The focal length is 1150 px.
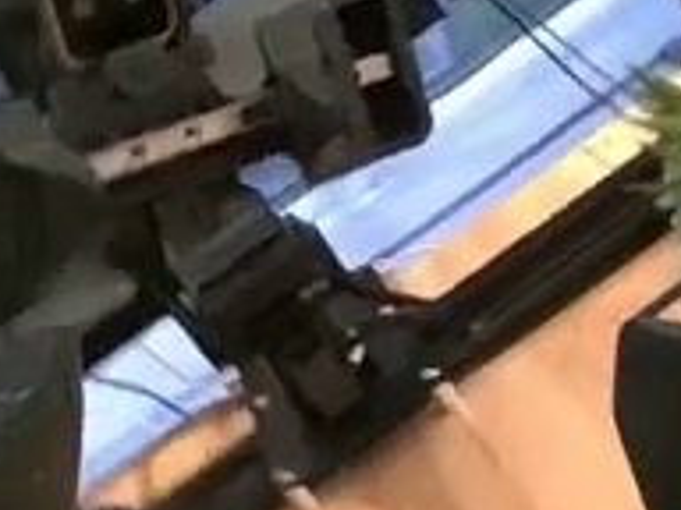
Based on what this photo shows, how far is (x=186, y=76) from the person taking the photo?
1.303 ft

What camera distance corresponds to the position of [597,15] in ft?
11.750

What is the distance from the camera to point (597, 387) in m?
0.624

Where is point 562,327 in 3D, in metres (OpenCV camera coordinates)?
(0.128, 0.041, 0.687)

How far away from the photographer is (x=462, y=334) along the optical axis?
0.724m

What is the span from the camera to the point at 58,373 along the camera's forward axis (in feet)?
0.298

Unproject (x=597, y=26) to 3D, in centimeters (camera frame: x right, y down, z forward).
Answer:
(77.5, -69.9, 350.8)

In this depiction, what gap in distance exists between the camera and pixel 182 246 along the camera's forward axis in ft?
2.184

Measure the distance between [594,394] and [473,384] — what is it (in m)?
0.094

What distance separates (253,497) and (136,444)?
0.208 m

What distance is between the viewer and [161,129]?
1.280 feet

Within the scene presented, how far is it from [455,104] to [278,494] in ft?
10.067

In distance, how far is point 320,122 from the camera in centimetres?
40.5

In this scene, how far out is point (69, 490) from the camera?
96mm

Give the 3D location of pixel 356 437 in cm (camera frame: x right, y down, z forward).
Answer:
(0.8, 10.8, 69.7)

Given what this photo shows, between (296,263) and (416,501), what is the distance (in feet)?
0.499

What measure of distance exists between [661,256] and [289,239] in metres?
0.218
